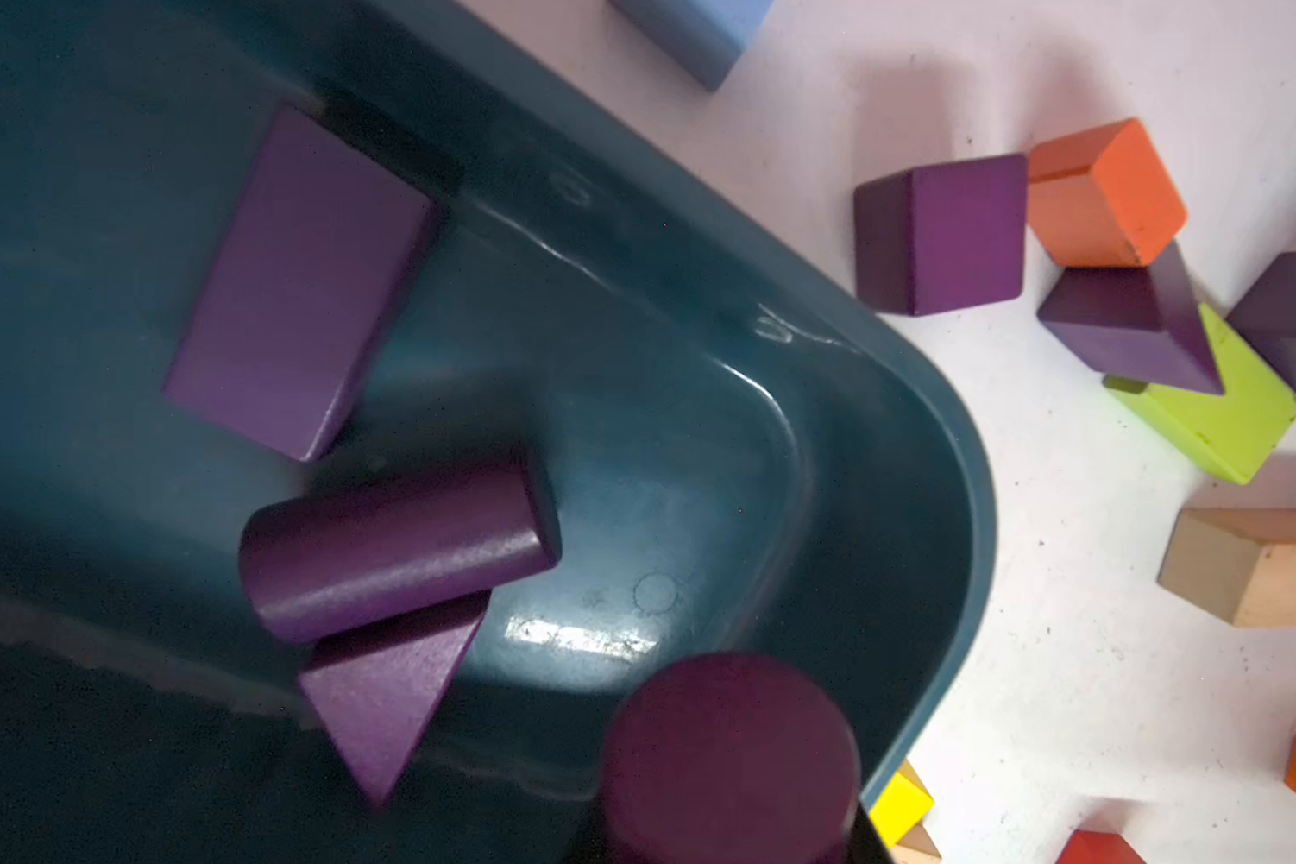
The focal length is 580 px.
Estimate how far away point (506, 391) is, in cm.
14.4
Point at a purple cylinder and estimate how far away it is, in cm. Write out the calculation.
Location: (728, 789)
Opposite edges: (607, 834), (848, 834)
Span in pixels = 848 − 607 = 241 px
Actual span ≈ 2.5 cm
Distance from the camera = focal length × actual span / span in pixels = 580 × 2.5 / 241 = 6.0 cm
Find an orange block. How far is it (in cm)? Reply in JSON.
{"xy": [1108, 210], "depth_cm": 13.6}
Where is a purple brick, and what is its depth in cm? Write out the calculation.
Location: (331, 231)
Opposite edges: (233, 431), (364, 156)
Span in pixels = √((364 − 233)² + (431 − 156)²) = 305 px
Actual span ≈ 5.9 cm
Distance from the camera = focal length × actual span / span in pixels = 580 × 5.9 / 305 = 11.2 cm
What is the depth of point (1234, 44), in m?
0.16
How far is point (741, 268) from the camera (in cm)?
8.7
